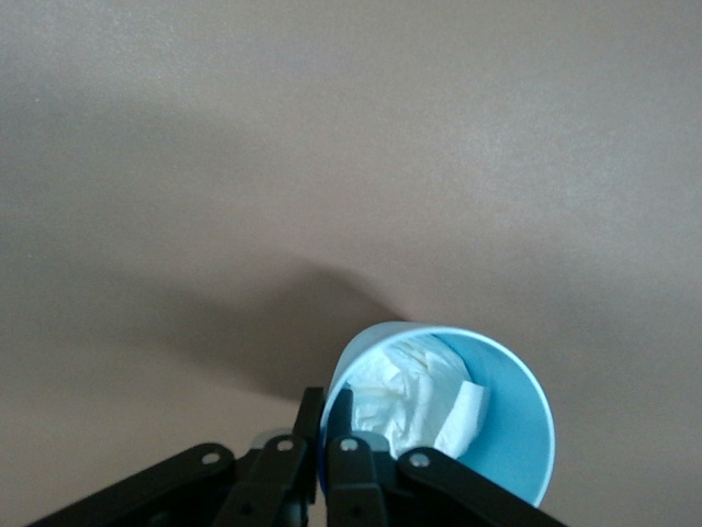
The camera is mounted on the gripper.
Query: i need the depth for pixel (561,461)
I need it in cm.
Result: 24.6 centimetres
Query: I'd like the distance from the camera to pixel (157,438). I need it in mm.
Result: 223 millimetres
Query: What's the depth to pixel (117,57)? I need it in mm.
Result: 175 millimetres
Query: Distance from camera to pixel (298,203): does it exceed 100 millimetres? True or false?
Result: true
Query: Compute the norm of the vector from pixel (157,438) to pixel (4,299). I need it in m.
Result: 0.100 metres
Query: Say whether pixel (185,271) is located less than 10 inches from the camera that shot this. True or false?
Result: true
